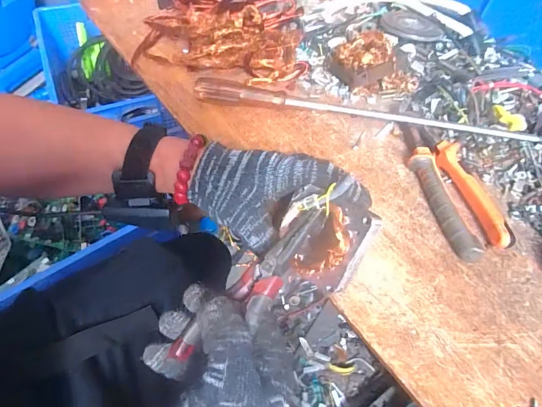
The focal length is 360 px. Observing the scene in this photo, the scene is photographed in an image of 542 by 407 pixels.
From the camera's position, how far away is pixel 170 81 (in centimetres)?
47.3

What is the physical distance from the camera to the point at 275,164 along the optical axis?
12.21 inches

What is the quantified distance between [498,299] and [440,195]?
108 millimetres

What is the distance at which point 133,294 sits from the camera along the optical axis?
0.467 metres

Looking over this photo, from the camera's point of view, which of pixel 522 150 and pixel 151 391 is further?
pixel 522 150

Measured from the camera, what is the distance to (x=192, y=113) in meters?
0.451

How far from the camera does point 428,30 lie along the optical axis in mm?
507

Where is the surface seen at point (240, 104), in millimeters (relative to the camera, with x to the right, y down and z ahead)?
(-39, -126, 455)

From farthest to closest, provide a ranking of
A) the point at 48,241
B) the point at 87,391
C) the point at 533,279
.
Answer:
the point at 48,241
the point at 87,391
the point at 533,279

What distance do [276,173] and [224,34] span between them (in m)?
0.268

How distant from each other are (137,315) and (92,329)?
52mm

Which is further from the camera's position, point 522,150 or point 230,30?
point 230,30

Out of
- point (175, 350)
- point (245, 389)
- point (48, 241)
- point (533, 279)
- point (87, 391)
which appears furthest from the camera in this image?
point (48, 241)

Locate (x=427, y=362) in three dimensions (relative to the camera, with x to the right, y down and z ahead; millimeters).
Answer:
(126, 129, 289)

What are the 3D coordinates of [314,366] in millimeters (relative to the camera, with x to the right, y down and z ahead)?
(116, 432, 949)

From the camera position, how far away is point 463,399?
274 millimetres

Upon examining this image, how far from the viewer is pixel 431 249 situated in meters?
0.347

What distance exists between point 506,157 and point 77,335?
530 millimetres

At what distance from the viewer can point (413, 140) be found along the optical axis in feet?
1.376

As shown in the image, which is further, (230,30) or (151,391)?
(230,30)

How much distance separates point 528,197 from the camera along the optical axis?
382 mm

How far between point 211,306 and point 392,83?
0.364 m

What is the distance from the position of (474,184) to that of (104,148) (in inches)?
14.06
